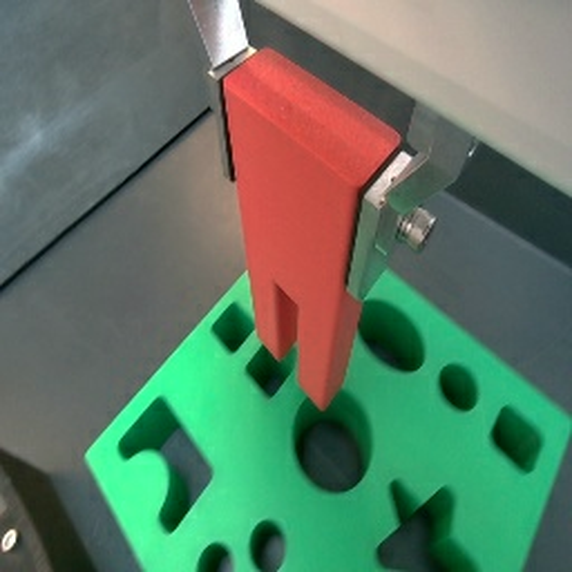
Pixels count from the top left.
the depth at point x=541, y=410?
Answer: 8.8 inches
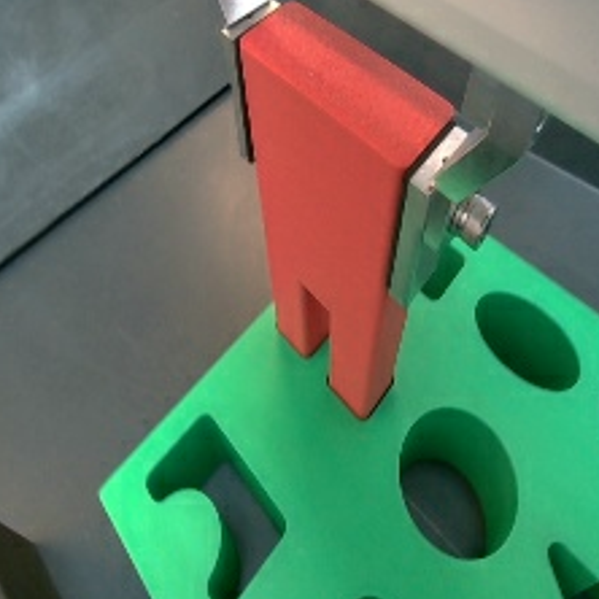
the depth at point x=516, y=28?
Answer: 2.6 inches
